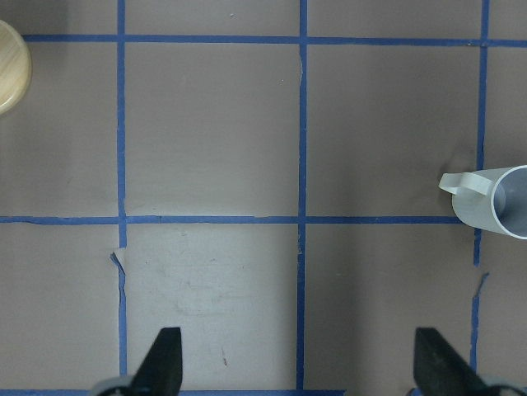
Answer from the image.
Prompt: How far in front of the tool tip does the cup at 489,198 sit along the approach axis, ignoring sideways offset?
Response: about 26.9 cm

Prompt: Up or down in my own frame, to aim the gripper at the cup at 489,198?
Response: up

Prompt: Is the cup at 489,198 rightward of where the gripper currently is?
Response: yes

